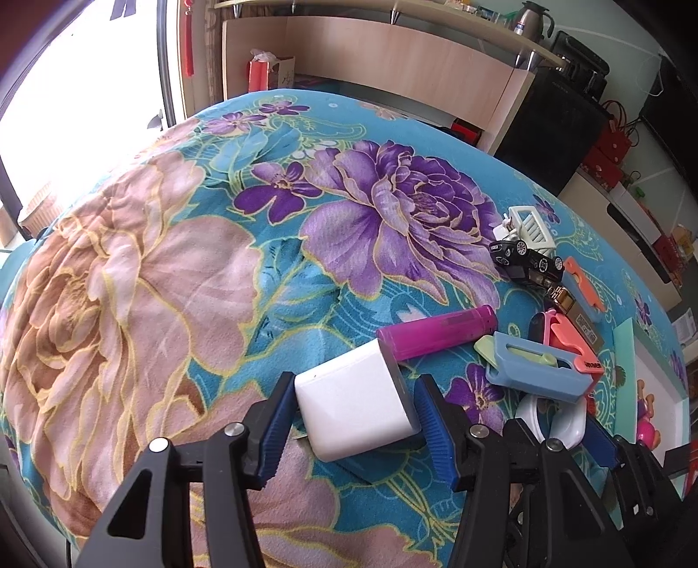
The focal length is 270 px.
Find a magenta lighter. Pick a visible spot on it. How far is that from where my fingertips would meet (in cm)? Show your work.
Where the fingertips would meet: pixel (353, 378), depth ≈ 13.1 cm
Magenta lighter: pixel (408, 340), depth ≈ 14.0 cm
Forward = object depth - fingertip depth = 14.0 - 13.1 = 0.9 cm
Right of the fingertips ≈ 2.9 cm
Down from the fingertips ≈ -1.8 cm
Straight-line distance = √(forward² + right² + down²) = √(0.9² + 2.9² + (-1.8)²) = 3.5 cm
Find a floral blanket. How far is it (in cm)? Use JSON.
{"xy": [282, 225], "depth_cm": 17.3}
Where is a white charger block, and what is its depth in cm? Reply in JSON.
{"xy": [354, 403], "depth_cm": 10.1}
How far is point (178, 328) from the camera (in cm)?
12.5
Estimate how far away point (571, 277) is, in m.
0.191
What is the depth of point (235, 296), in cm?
14.1
